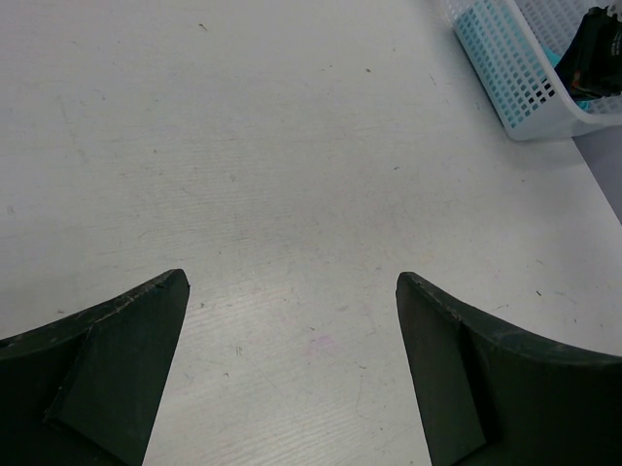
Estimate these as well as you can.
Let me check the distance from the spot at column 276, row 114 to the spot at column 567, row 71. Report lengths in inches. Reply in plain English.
Approximately 16.4 inches.
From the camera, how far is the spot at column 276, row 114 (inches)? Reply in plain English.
It's 15.5 inches away.
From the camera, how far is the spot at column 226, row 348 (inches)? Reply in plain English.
Depth: 11.5 inches.
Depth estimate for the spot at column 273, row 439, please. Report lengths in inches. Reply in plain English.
Maybe 11.1 inches.
